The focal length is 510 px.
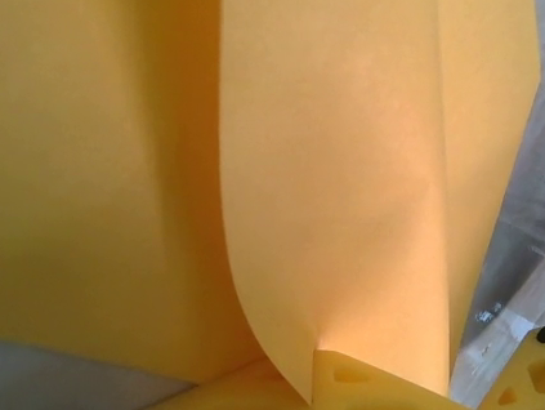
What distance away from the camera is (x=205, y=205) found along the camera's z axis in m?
0.062

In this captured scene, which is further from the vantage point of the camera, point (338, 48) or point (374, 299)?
point (374, 299)

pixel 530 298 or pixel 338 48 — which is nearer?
pixel 338 48

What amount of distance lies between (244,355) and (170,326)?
17 mm

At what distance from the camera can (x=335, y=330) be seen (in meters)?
0.089

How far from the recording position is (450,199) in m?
0.103

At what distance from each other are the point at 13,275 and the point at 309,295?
0.141ft

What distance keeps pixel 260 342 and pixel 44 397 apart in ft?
0.099

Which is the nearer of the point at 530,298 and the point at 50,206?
the point at 50,206

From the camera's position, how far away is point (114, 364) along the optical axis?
0.062 metres

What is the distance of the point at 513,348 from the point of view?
0.850 feet

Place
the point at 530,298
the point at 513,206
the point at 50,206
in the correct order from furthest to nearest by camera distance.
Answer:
the point at 530,298
the point at 513,206
the point at 50,206

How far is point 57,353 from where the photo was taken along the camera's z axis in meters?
0.057

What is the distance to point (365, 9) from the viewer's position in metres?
0.064

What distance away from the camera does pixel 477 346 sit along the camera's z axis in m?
0.203

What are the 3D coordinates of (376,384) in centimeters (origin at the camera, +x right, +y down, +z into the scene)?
(1.6, 2.7, 7.5)

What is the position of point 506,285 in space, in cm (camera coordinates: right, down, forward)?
(9.4, 3.2, 19.7)

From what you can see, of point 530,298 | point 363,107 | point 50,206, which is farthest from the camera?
point 530,298

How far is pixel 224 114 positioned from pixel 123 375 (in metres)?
0.034

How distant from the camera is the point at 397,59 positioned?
0.071m

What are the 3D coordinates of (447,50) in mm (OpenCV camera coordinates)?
(29, -25, 81)

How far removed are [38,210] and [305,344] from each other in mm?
50

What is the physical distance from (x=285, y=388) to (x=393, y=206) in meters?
0.034
